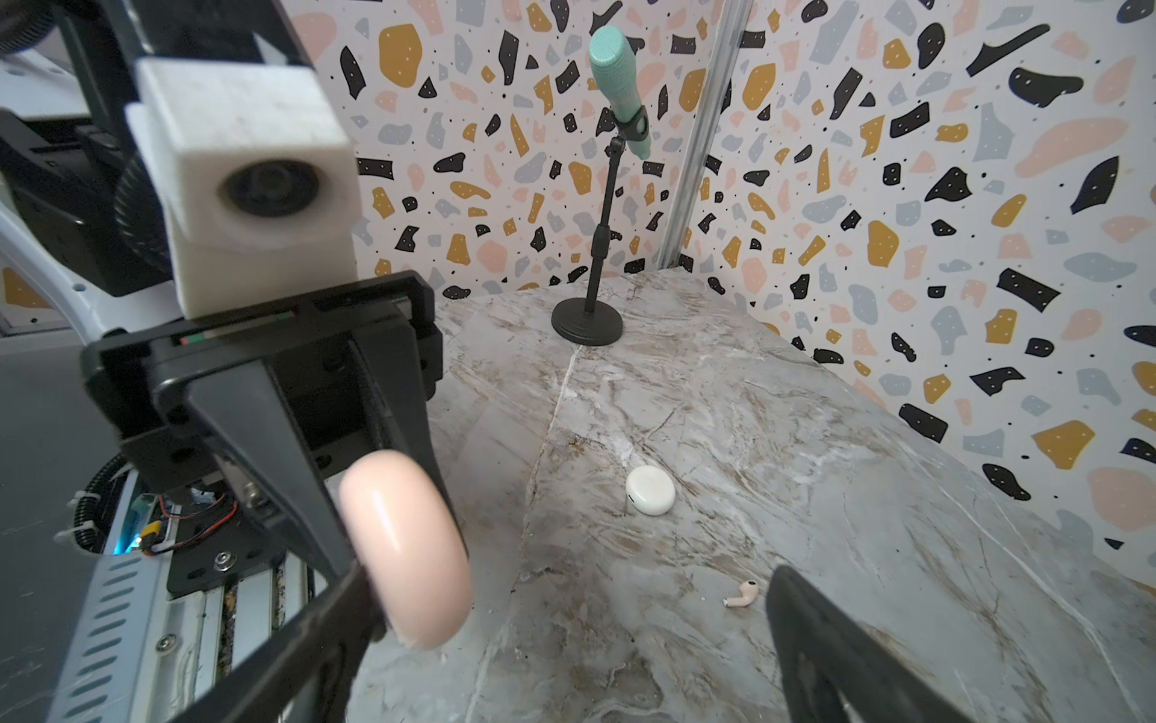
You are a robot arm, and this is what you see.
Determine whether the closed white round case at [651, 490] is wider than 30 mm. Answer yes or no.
yes

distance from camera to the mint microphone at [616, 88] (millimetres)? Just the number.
425

